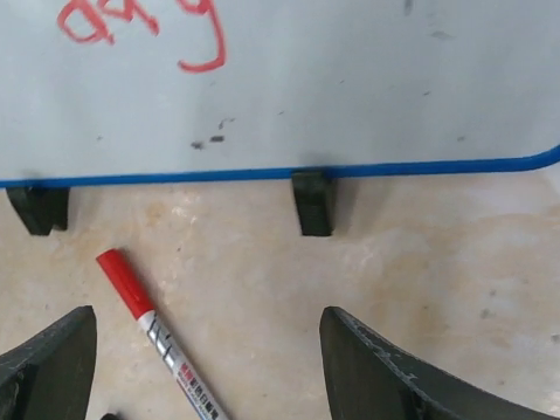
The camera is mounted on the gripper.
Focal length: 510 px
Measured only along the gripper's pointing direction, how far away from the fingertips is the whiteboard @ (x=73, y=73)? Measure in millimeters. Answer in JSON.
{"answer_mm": 104}

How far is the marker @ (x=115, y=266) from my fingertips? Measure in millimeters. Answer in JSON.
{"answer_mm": 123}

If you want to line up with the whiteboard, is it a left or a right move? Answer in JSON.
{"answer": "left"}

